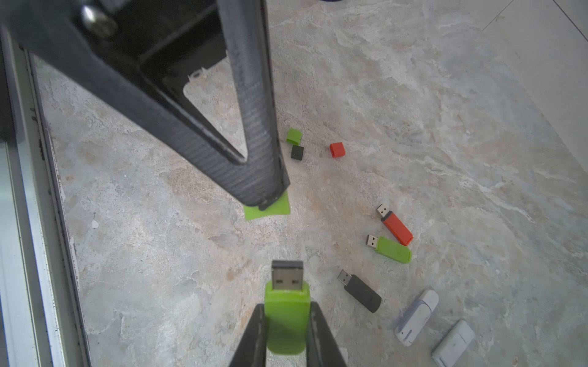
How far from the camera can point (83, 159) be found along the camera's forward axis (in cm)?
23.2

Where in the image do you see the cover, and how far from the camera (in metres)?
(269, 210), 0.080 metres

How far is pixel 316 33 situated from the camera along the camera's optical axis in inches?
13.48

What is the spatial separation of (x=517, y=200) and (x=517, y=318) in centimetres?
15.4

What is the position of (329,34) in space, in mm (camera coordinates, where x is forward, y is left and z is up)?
(346, -74, 250)

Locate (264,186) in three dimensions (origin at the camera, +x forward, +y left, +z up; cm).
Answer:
(7.5, 0.7, 0.3)

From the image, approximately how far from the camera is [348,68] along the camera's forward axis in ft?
1.082

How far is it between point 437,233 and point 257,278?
0.241 m

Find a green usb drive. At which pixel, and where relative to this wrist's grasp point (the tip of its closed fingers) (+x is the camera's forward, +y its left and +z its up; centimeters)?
[285,318], offset (-1.3, 0.0, 0.5)

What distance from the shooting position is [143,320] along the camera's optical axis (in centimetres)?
20.0

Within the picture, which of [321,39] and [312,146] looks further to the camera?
[321,39]

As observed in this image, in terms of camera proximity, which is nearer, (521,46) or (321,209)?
(321,209)

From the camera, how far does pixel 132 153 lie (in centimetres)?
24.2

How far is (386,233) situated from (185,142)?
0.259 meters

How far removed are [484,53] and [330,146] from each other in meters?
0.366

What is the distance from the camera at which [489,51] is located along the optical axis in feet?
1.243

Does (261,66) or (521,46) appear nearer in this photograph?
(261,66)

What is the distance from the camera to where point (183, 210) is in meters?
0.233

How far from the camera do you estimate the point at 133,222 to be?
0.729 ft
